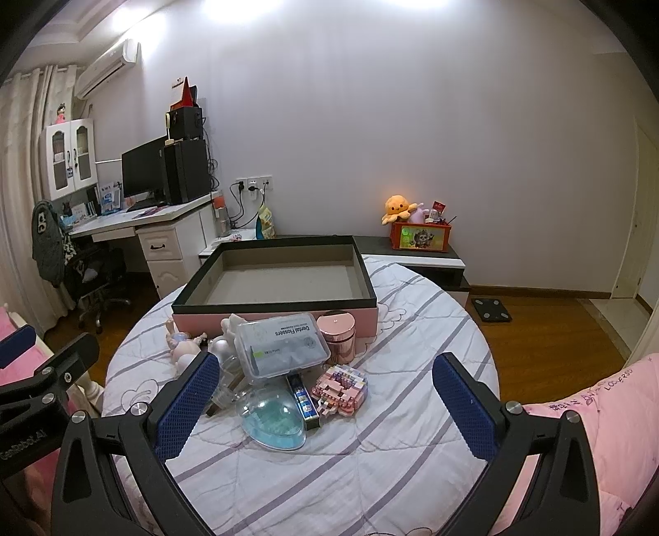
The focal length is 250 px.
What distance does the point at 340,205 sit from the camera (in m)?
1.500

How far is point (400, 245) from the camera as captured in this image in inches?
53.40

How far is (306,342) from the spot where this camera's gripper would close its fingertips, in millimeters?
135

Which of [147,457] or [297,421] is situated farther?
[297,421]

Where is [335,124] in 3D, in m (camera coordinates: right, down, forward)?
(0.067, -0.913, 1.265)

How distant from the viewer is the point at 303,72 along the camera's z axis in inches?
43.82

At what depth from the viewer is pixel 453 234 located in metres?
1.486

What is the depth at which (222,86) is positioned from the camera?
3.845 feet

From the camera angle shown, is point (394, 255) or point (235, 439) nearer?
point (235, 439)

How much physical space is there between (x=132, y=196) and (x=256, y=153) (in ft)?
3.397

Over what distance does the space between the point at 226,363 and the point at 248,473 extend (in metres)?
0.126

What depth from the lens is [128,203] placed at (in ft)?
5.205

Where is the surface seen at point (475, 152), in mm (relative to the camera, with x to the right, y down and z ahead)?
(929, -799, 1208)

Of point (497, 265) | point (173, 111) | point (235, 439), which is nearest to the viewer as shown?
point (235, 439)

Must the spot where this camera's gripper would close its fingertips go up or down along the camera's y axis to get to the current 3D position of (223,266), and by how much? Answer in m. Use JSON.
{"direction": "up", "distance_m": 0.070}

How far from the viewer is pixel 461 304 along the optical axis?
128.5 cm

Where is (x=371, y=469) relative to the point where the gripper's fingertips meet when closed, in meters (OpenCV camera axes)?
(0.041, 0.126, 0.046)

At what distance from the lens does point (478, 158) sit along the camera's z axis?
48.02 inches

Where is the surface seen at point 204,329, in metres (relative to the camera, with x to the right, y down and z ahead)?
(-0.166, 0.065, 0.322)

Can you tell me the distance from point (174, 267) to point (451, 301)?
1344mm

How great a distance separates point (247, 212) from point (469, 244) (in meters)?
1.493

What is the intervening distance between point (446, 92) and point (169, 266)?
190.4 centimetres

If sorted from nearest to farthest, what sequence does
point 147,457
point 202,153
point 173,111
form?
point 147,457 < point 173,111 < point 202,153

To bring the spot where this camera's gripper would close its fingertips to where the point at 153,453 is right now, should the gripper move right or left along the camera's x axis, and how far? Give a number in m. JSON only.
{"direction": "left", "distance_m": 0.046}

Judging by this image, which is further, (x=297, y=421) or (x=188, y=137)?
(x=188, y=137)

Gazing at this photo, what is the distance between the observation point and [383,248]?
1.388m

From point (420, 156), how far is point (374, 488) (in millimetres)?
1549
